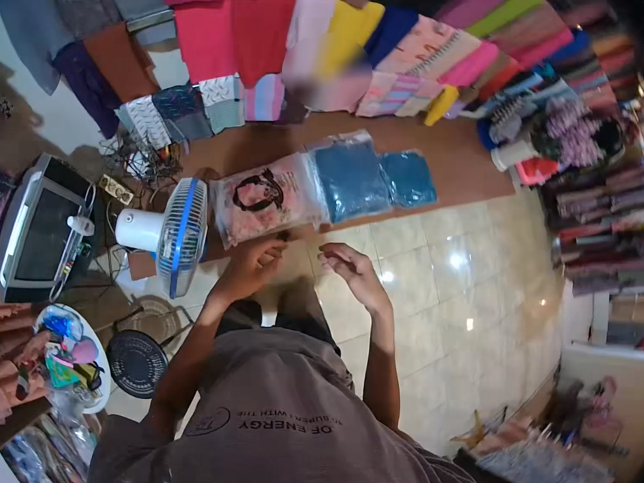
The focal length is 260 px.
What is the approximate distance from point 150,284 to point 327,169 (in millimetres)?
1027

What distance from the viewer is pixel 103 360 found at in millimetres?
625

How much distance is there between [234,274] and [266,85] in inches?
27.47

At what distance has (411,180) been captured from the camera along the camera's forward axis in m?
1.167

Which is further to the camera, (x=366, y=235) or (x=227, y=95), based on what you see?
(x=366, y=235)

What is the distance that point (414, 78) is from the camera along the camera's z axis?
2.986ft

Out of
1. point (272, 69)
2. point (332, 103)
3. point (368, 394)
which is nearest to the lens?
point (368, 394)

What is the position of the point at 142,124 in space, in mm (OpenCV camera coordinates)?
(-600, -416, 683)

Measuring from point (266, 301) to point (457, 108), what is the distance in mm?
1699

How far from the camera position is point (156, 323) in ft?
3.798

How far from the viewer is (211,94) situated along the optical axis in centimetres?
70.7

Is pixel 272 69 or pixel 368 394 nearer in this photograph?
pixel 368 394

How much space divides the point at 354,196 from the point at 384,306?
0.695 metres

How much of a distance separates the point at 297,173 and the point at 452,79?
824 millimetres

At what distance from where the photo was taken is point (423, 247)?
1.626 m

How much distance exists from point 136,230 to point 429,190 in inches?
48.75

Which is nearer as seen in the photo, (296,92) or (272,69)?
(272,69)

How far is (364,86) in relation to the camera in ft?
2.968

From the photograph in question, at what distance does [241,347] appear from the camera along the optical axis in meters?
0.396

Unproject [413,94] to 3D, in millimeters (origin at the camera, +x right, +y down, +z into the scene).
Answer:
(434, -674, 1024)

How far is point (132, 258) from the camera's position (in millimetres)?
857

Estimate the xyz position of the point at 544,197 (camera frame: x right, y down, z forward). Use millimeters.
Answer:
(2610, -546, 2202)

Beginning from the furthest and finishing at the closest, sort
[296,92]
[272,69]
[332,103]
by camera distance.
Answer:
[332,103], [296,92], [272,69]
